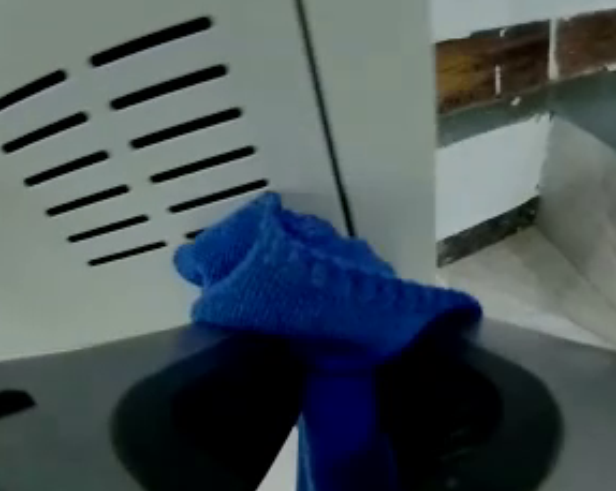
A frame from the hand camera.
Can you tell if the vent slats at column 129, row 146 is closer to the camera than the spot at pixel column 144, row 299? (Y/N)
Y
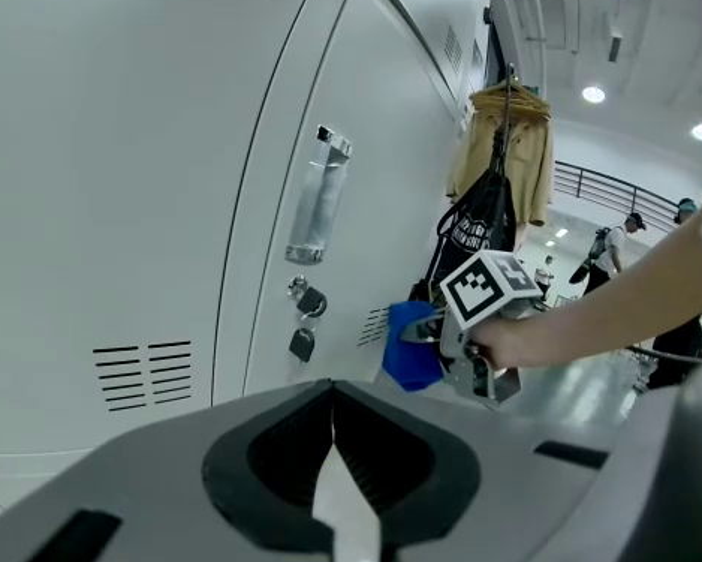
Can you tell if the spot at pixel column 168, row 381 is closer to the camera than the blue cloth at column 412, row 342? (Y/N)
Y
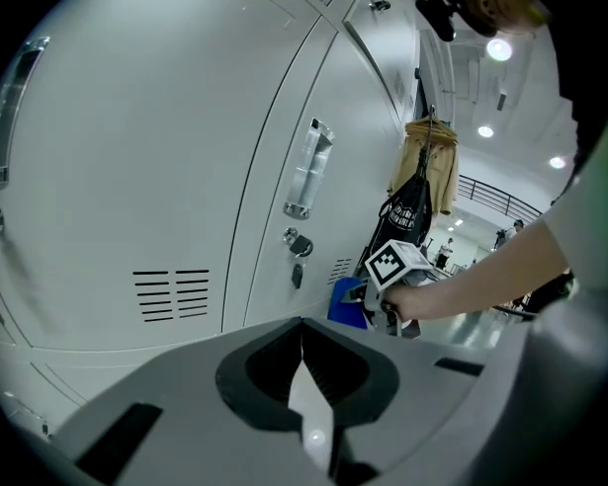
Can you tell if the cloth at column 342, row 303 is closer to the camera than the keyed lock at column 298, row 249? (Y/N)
N
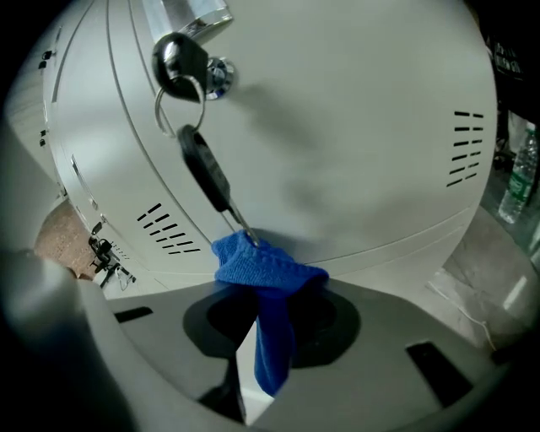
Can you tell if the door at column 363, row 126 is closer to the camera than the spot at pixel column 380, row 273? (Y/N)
Y
